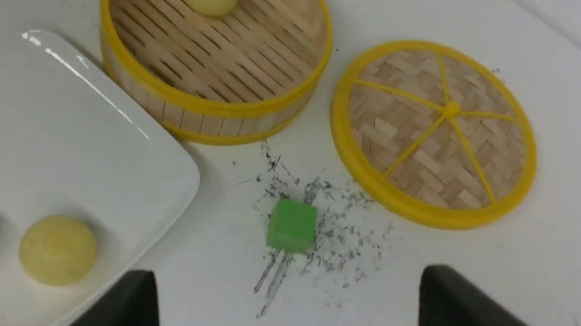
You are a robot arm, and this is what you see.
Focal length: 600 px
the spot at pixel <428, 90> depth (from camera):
56.9 cm.
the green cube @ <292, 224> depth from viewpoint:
48.3 cm.
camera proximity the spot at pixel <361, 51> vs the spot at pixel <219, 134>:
The spot at pixel <219, 134>.
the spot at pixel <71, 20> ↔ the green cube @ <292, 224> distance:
28.9 cm.
